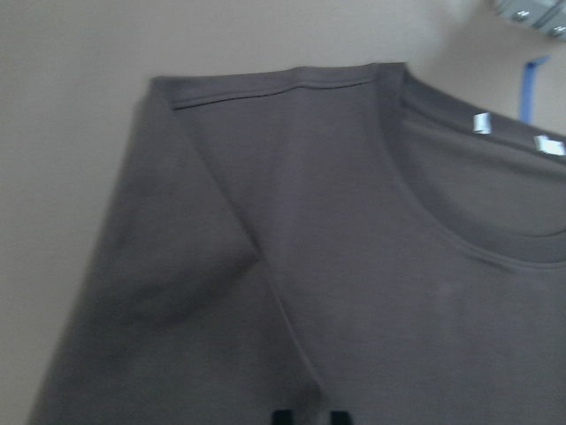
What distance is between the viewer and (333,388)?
8.24 inches

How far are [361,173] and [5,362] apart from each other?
203 mm

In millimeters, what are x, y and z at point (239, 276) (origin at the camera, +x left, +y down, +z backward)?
(23, 32, -213)

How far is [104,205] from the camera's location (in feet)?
0.68

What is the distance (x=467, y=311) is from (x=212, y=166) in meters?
0.17

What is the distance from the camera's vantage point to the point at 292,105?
0.25 meters

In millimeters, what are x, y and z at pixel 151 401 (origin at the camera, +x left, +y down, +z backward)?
(61, 86, -189)

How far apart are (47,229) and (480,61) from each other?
297 millimetres

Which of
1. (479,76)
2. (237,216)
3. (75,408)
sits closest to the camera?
(75,408)

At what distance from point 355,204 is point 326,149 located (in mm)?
37

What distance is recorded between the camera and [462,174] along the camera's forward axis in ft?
0.87

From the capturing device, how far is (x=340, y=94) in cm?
25.9

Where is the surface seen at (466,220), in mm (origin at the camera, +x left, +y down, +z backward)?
(-114, 3, -256)

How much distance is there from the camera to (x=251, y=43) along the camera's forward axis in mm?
254

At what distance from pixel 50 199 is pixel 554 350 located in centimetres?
29.4

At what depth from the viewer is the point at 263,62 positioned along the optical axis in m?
0.25

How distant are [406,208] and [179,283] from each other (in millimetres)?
138

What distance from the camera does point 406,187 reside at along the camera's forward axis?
0.25 m

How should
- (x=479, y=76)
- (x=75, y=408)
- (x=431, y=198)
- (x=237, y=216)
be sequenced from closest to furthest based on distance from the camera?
(x=75, y=408)
(x=237, y=216)
(x=431, y=198)
(x=479, y=76)

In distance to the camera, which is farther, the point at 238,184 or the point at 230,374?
the point at 238,184

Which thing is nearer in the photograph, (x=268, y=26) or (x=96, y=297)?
(x=96, y=297)

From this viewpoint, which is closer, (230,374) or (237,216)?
(230,374)

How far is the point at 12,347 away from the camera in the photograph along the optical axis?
18.2cm
